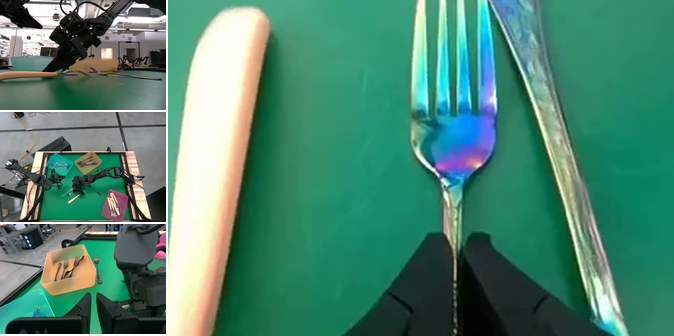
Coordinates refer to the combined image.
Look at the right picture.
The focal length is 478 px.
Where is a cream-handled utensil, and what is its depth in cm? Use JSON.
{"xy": [211, 160], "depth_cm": 12.5}
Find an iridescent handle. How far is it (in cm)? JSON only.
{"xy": [549, 130], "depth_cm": 13.0}
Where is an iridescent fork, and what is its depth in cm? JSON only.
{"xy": [450, 101], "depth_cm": 14.0}
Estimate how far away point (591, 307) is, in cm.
10.8
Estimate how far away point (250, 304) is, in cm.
11.9
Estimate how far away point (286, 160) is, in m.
0.139
